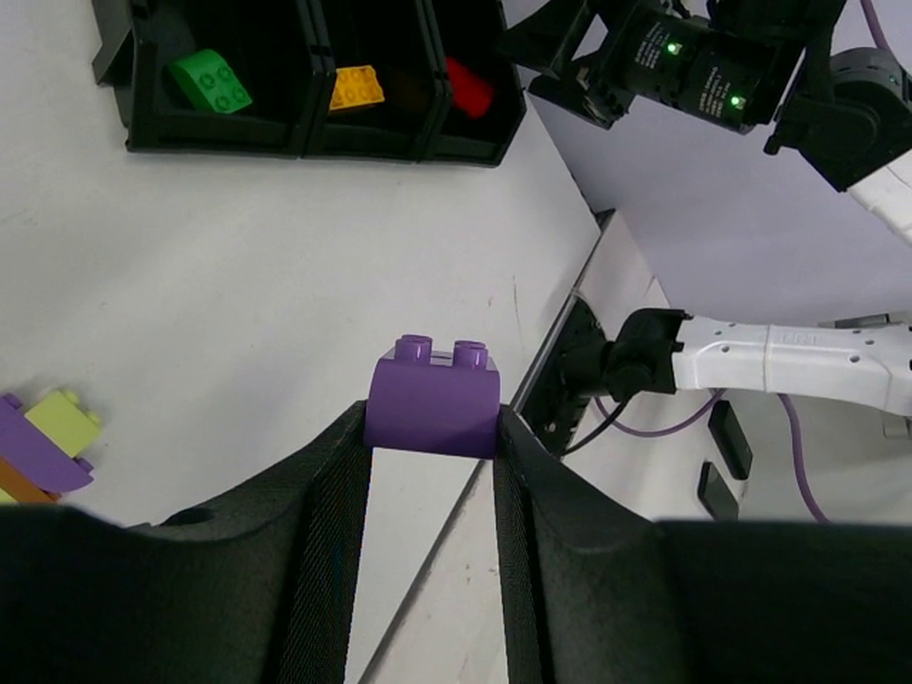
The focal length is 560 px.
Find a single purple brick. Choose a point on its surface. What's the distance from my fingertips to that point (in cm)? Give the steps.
Where the fingertips would meet: at (432, 411), depth ≈ 14.9 cm
Single purple brick: at (433, 402), depth ≈ 12.8 cm
Ahead = object depth - fingertip depth = 12.8 - 14.9 = -2.1 cm
Right of the fingertips ≈ 0.1 cm
Down from the fingertips ≈ -0.5 cm
Distance = √(ahead² + right² + down²) = √((-2.1)² + 0.1² + (-0.5)²) = 2.2 cm
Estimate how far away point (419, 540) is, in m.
0.488
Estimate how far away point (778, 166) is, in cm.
67.7
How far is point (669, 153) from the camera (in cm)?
72.3
